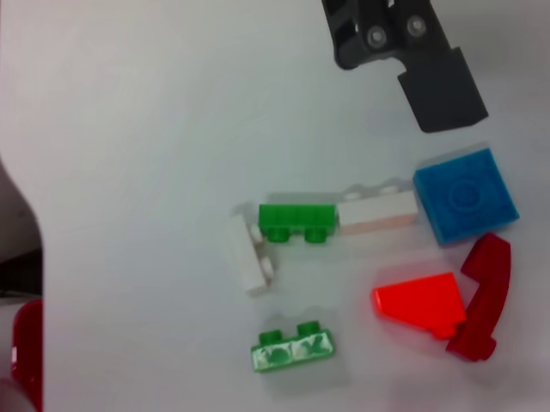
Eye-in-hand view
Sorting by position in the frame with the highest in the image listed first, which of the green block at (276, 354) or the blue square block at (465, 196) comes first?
the blue square block
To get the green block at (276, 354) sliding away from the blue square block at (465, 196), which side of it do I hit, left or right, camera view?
right
